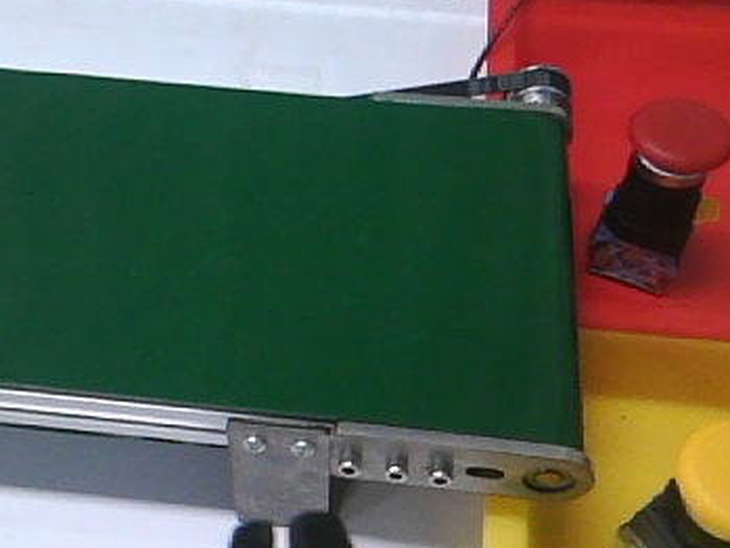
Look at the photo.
Query: Could you work out the distance between the point at (647, 335) and the point at (308, 256)? Use meters. Leave out the unit.
Result: 0.131
Query: Which of the point at (647, 335) or the point at (705, 53) is the shorter distance from the camera?
Result: point at (647, 335)
Query: Can you see whether the point at (693, 427) or the point at (120, 49) is farther from the camera?
Result: point at (120, 49)
Query: What is the depth value of the point at (308, 256)? Use meters. Leave out the unit.
Result: 0.359
Query: camera to the point at (34, 249) distance pls
Use meters. Leave out the unit.
Result: 0.355
Query: Give me the depth of the point at (373, 237). Use meters. Leave out the unit.
Result: 0.365
